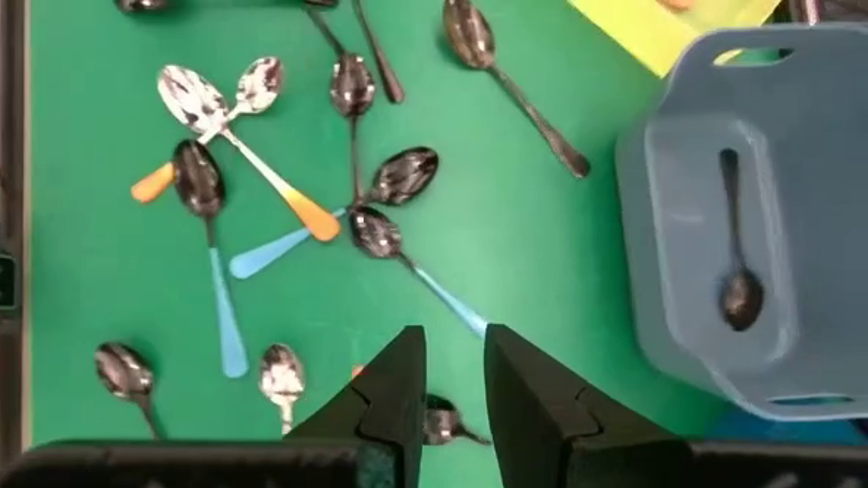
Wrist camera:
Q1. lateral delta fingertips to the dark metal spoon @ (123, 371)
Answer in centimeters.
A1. 23.3 cm to the left, roughly.

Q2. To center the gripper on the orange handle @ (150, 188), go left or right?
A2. I'm going with left.

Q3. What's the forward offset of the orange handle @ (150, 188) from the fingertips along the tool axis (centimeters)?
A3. The orange handle @ (150, 188) is 31.2 cm ahead.

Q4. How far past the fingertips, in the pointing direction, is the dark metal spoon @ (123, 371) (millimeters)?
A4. 226 mm in the pointing direction.

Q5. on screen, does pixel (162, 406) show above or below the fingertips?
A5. In the image, pixel (162, 406) is below the fingertips.

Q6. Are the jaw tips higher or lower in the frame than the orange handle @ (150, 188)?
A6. The jaw tips are lower in the frame.

